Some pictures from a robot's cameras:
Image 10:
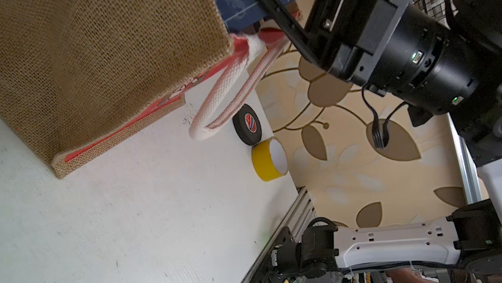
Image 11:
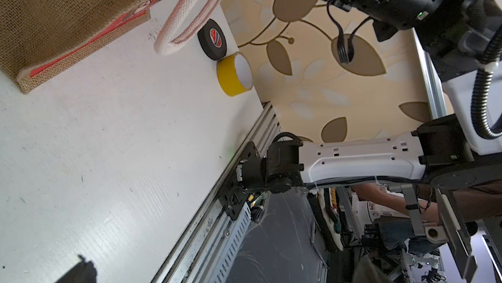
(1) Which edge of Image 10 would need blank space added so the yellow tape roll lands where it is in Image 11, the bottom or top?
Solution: Bottom.
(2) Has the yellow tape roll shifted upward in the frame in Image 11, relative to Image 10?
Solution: Yes.
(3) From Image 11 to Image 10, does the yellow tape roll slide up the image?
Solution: No.
